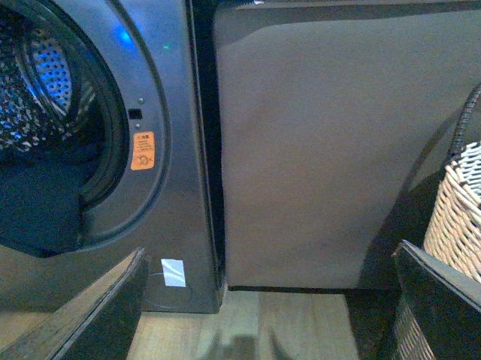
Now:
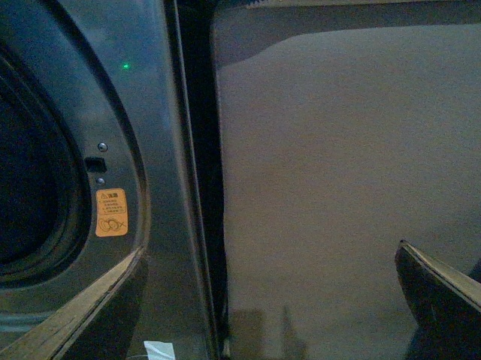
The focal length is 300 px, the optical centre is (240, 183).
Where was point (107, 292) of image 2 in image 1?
on the gripper
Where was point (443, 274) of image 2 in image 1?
on the gripper
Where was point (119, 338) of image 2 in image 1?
on the gripper
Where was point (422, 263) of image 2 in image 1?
on the gripper
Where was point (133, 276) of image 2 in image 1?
on the gripper
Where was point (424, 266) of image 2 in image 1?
on the gripper
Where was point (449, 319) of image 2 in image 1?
on the gripper
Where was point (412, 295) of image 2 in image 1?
on the gripper
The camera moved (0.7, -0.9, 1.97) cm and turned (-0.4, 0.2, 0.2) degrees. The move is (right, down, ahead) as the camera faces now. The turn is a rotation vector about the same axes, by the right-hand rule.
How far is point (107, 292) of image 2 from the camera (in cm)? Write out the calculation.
In image 1: it moves with the camera, so can't triangulate
Depth ≈ 7.6 cm
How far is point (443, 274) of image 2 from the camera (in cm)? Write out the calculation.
In image 1: it moves with the camera, so can't triangulate
Depth ≈ 8.0 cm
